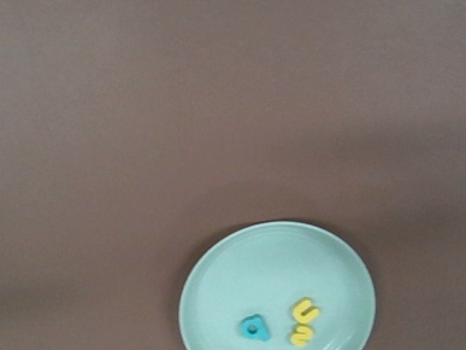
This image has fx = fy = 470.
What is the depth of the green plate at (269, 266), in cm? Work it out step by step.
True span ≈ 19.7 cm
Edges: (180, 310), (375, 310)
Span in the image = 375 - 180 = 195 px
Depth = focal length × true span / span in the image = 470 × 19.7 / 195 = 47.5 cm
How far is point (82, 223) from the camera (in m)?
0.451
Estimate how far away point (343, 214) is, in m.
0.465
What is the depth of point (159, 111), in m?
0.421
